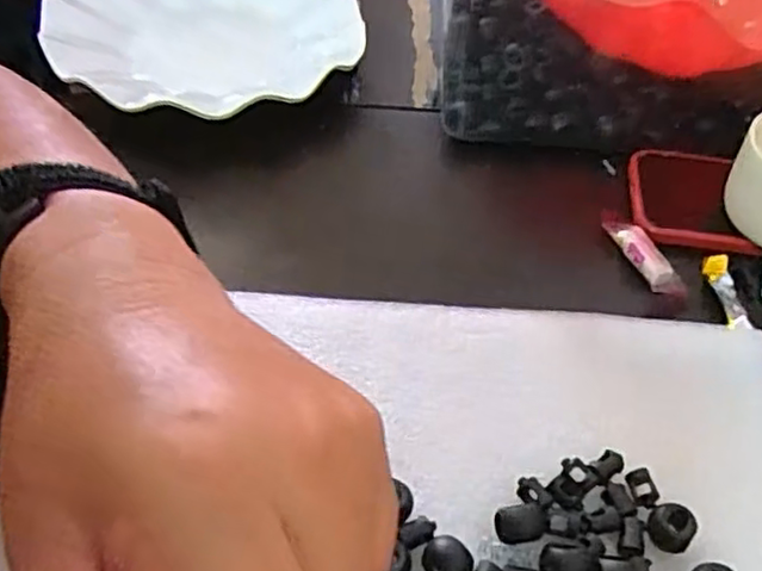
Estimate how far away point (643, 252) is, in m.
0.39
